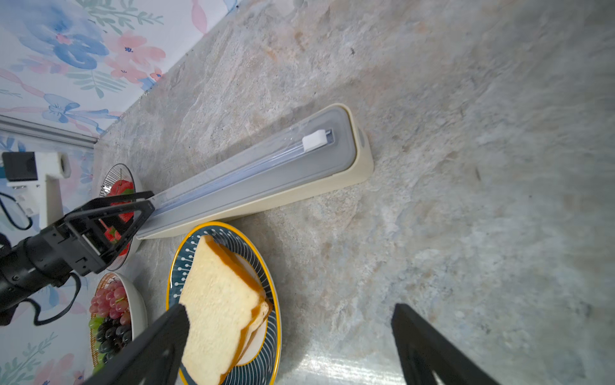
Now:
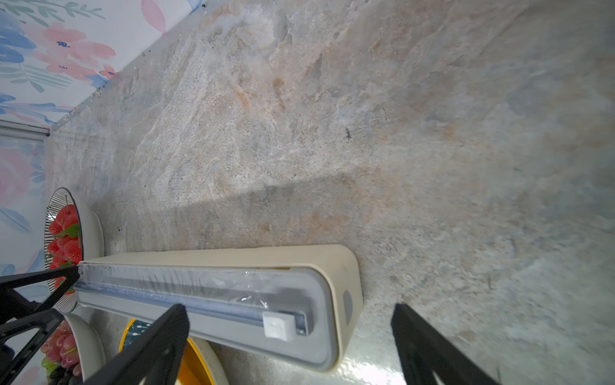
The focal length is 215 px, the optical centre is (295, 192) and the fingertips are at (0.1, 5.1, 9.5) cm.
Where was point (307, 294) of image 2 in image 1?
[332, 121]
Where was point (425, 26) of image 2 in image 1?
out of view
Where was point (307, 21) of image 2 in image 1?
out of view
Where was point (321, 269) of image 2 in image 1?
[340, 106]
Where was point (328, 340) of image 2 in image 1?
[349, 145]
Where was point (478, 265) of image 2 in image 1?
[452, 104]
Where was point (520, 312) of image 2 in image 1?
[485, 124]
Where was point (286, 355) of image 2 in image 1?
[319, 171]
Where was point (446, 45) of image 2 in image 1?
out of view
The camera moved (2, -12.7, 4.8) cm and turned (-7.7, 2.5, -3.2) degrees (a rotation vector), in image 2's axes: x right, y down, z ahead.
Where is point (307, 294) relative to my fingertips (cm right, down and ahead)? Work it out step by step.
Match in image 1: (332, 121)
Lens distortion: small
With the camera's turn undone = (332, 121) rotated by (7.7, -2.5, 3.2) degrees = (329, 90)
Parallax in y = 90 - 294 = -204 px
Pixels from centre = 90 - 192 = -102 px
Depth = (focal length · move down - pixels from centre · move ahead) / parallax = (215 · (-12.7) - (-102) · 4.8) / (-204) = (-2730.5 - (-489.6)) / (-204) = -2240.9 / (-204) = 11.0 cm
Right of the camera ≈ 0.6 cm
Down from the camera ≈ 4.9 cm
Offset = (right, down, depth) - fingertips = (0.6, 4.9, 11.0) - (0.1, 5.1, 9.5) = (0.5, -0.2, 1.5) cm
Is that point where the fingertips would close? maybe
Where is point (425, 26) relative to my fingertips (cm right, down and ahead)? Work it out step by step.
Match in image 1: out of view, so can't triangulate
Estimated depth ≈ 14.4 cm
Right of the camera ≈ 8.8 cm
Down from the camera ≈ -10.4 cm
Offset = (right, down, depth) - fingertips = (8.8, -10.4, 14.4) - (0.1, 5.1, 9.5) = (8.7, -15.5, 4.9) cm
Is that point where the fingertips would close? no
